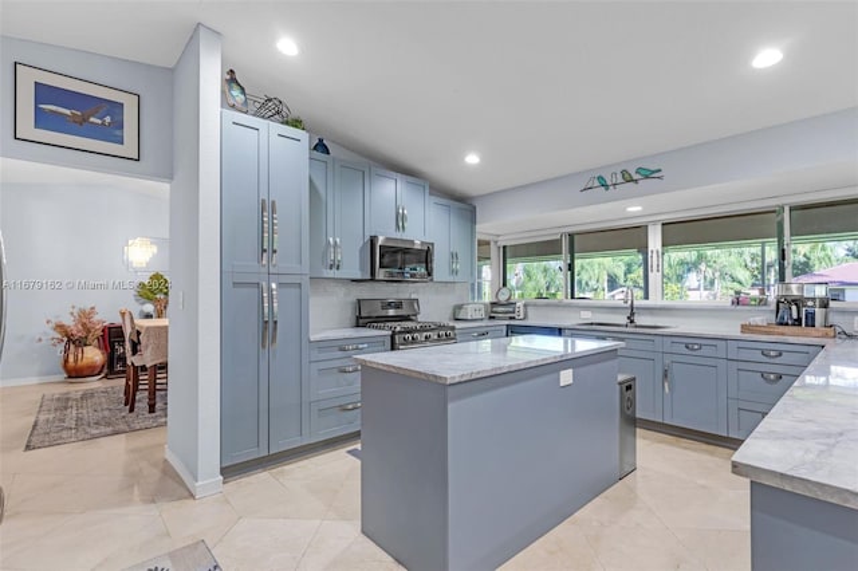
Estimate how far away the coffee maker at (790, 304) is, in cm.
324.6
